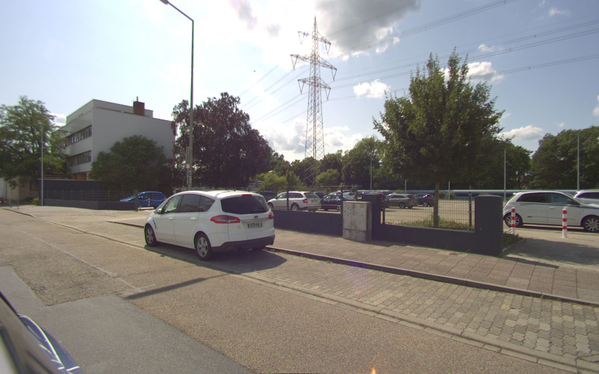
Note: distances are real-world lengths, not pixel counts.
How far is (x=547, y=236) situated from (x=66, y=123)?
224 ft

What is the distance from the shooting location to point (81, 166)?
44.5m

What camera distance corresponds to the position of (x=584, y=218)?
11.6m

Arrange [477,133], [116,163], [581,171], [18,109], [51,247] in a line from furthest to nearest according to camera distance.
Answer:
[581,171] > [18,109] > [116,163] > [477,133] > [51,247]

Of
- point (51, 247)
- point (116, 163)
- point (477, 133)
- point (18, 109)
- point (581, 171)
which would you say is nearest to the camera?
point (51, 247)

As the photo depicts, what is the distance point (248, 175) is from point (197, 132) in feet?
29.7

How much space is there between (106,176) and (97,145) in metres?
4.66

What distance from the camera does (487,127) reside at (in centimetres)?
938

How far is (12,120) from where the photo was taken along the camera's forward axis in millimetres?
43485

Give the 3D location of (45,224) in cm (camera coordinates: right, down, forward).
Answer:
(-1220, 186, 1522)

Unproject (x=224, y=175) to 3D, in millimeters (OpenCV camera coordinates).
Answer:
(-9250, -1342, 41167)

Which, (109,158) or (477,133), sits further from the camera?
(109,158)

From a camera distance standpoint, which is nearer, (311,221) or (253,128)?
(311,221)

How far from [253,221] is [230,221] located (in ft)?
1.76

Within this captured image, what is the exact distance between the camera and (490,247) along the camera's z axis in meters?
6.76

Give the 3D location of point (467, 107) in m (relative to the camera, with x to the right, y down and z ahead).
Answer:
(5.23, -2.30, 9.46)

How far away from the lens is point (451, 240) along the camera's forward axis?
23.8 feet

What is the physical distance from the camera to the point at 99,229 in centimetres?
1341

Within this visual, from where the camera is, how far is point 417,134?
33.3ft

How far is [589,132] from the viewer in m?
78.9

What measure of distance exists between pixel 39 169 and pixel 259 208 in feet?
155

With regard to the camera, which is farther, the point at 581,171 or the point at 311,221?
the point at 581,171

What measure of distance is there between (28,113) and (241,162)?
1243 inches
